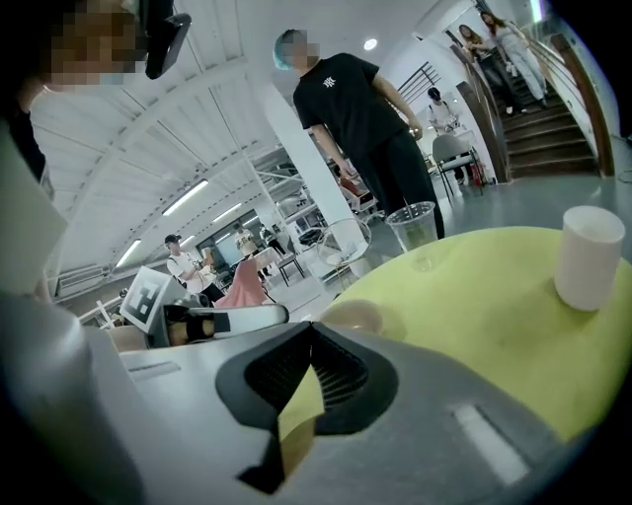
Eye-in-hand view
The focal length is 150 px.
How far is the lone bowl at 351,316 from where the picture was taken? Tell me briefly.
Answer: Approximately 0.23 meters.
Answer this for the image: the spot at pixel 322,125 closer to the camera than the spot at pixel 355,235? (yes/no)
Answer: yes
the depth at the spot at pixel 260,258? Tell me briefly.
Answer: It's roughly 2.92 meters from the lens.
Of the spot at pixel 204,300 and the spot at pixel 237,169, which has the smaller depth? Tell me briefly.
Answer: The spot at pixel 204,300 is nearer the lens.
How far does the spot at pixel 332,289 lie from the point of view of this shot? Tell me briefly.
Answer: Somewhere near 1.83 meters.
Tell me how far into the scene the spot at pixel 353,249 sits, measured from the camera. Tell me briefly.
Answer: 1.31 meters.
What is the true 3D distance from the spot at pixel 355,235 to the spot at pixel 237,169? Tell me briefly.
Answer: Straight line: 3.33 meters.
